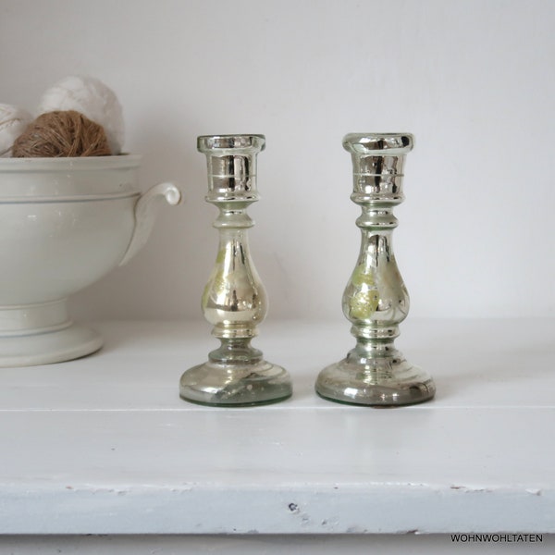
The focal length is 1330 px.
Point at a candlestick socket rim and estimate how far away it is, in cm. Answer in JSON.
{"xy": [378, 143], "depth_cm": 96.0}
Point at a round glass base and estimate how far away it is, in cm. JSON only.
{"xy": [375, 383], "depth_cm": 98.7}
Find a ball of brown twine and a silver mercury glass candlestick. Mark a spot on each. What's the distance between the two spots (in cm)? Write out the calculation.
Ball of brown twine: at (61, 137), depth ≈ 109.4 cm
Silver mercury glass candlestick: at (376, 285), depth ≈ 98.7 cm
Offset across the image ≈ 27.9 cm
Depth offset = 109.4 - 98.7 = 10.7 cm
Total distance = √(offset across the image² + depth offset²) = √(27.9² + 10.7²) = 29.9 cm
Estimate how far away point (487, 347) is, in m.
1.179
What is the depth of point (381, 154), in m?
0.965
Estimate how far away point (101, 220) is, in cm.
111.8
